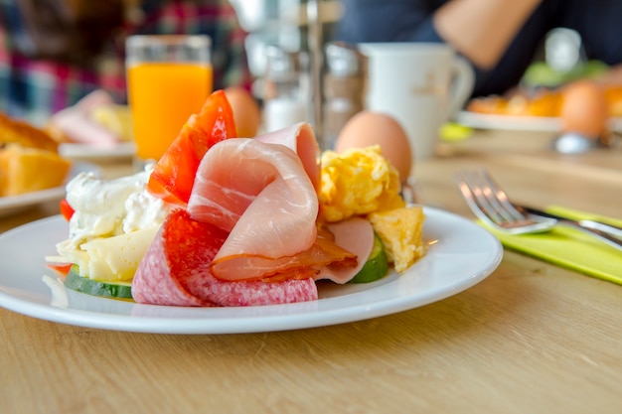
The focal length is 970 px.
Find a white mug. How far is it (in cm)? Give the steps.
Location: (417, 87)
Opposite edges: (378, 43), (446, 120)
Size in the image = sqrt((446 - 378)**2 + (120 - 43)**2) = 103 px
Actual size ~ 9.6 cm
Depth = focal length * actual size / size in the image = 970 * 9.6 / 103 = 90.4 cm
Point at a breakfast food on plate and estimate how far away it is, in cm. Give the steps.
Location: (238, 218)
Opposite edges: (48, 257), (417, 207)
Size in the image = sqrt((417 - 48)**2 + (257 - 207)**2) = 372 px
Actual size ~ 15.6 cm
Depth = focal length * actual size / size in the image = 970 * 15.6 / 372 = 40.7 cm
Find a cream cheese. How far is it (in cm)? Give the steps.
Location: (111, 207)
Opposite edges: (74, 212), (173, 206)
Size in the image = sqrt((173 - 74)**2 + (212 - 206)**2) = 99 px
Actual size ~ 4.3 cm
Depth = focal length * actual size / size in the image = 970 * 4.3 / 99 = 42.1 cm
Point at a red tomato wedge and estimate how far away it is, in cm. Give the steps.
Location: (192, 149)
Opposite edges: (159, 197), (226, 96)
Size in the image = sqrt((226 - 159)**2 + (197 - 96)**2) = 121 px
Actual size ~ 5.2 cm
Depth = focal length * actual size / size in the image = 970 * 5.2 / 121 = 41.7 cm
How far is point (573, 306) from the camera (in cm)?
42.2
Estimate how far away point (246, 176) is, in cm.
41.1
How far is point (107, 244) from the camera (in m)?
0.401
